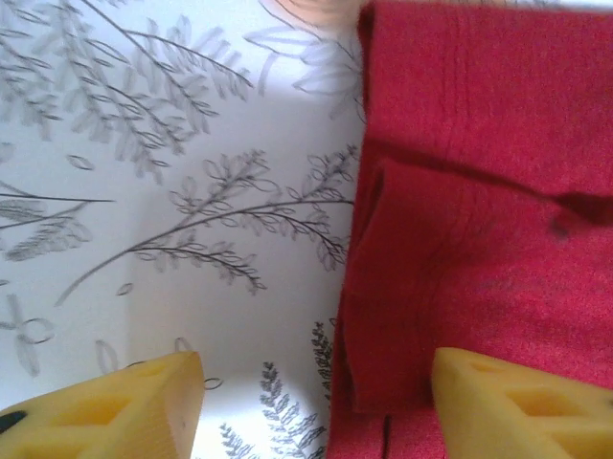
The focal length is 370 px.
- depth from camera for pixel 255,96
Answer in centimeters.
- 9.9 centimeters, roughly.
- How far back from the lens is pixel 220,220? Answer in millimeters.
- About 100 millimeters.
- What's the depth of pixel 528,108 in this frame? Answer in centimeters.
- Its depth is about 9.6 centimeters.
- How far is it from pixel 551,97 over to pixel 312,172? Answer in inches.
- Approximately 2.6 inches.
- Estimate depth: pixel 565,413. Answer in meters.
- Estimated at 0.067 meters.
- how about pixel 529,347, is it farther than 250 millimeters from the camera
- No
